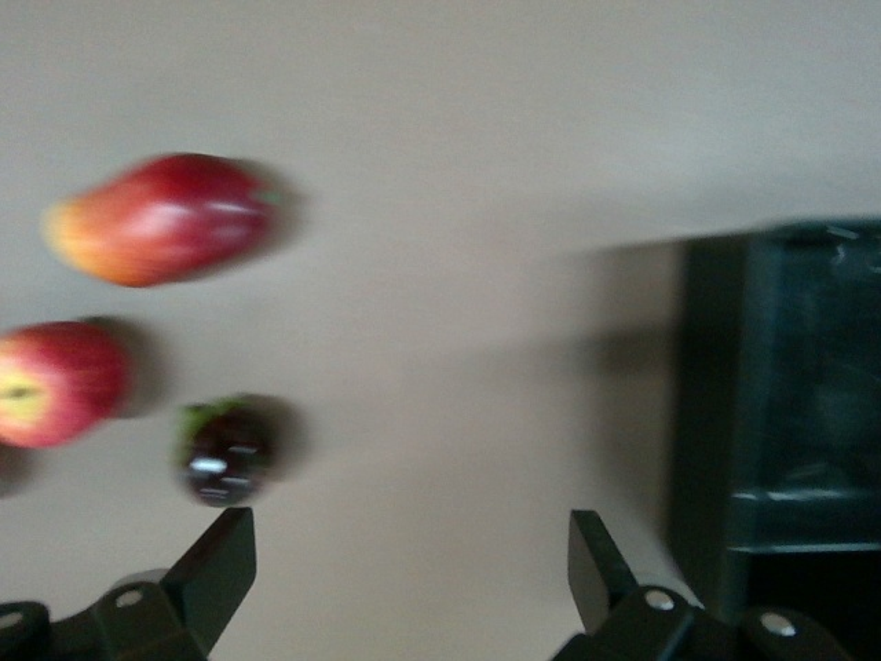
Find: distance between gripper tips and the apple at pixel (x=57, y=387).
Distance is 23.9 centimetres.

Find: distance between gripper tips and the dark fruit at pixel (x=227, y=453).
Distance is 18.4 centimetres.

